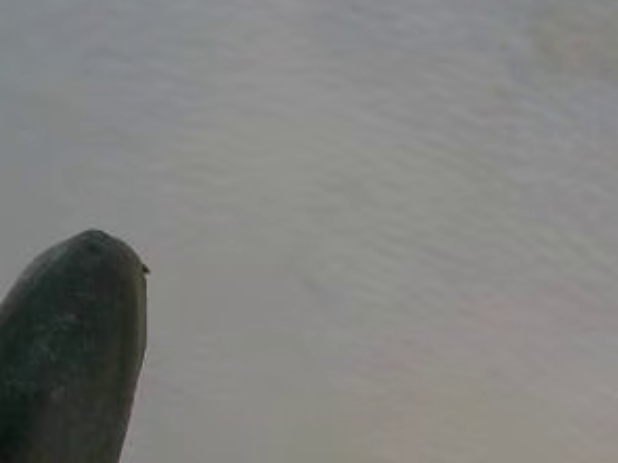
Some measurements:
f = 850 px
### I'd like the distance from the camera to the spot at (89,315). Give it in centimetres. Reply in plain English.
That's 8.4 centimetres.

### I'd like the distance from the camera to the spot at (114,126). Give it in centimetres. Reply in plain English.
That's 24.3 centimetres.

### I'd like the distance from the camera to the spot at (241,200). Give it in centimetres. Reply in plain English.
That's 24.0 centimetres.

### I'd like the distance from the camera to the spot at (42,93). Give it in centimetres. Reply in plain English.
That's 24.5 centimetres.

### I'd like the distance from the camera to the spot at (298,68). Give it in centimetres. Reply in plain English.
That's 21.3 centimetres.

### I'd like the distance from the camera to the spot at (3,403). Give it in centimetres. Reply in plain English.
That's 6.8 centimetres.

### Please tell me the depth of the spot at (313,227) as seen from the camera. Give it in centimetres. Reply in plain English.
23.6 centimetres or so.

